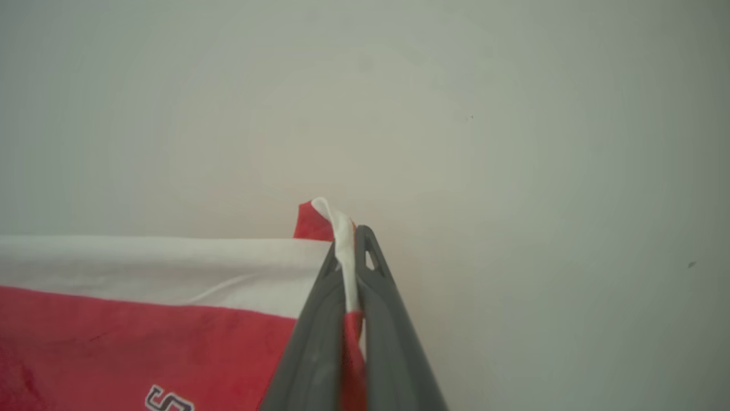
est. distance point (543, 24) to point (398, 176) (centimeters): 14.7
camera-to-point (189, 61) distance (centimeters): 22.5
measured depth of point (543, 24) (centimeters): 19.0
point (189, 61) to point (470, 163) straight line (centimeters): 24.2
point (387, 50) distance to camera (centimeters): 20.7
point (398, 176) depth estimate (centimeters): 21.4
